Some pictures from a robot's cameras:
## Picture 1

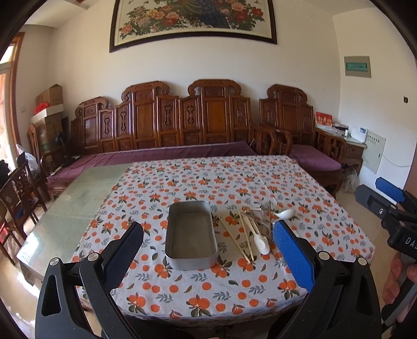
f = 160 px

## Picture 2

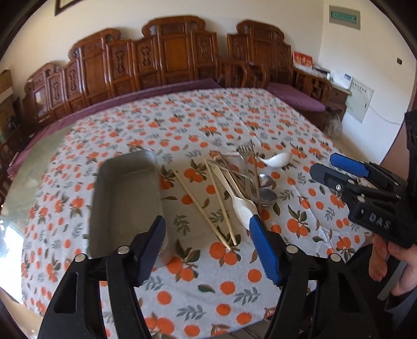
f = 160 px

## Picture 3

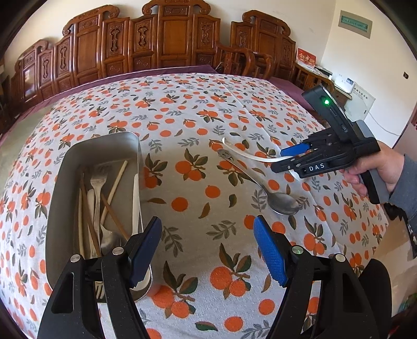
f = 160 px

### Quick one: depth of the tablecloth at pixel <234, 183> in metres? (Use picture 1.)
Approximately 0.69 meters

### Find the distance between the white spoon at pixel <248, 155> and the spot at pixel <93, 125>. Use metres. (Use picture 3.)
Approximately 0.35 meters

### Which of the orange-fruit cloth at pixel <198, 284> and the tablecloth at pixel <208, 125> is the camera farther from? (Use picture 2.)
The tablecloth

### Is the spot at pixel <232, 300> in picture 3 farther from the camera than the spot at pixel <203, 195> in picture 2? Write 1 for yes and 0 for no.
0

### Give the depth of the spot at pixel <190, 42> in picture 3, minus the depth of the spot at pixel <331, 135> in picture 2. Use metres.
-0.45 meters

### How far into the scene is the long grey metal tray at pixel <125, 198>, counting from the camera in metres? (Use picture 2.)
Approximately 0.28 meters

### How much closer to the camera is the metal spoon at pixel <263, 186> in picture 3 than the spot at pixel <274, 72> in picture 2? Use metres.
1.00 meters

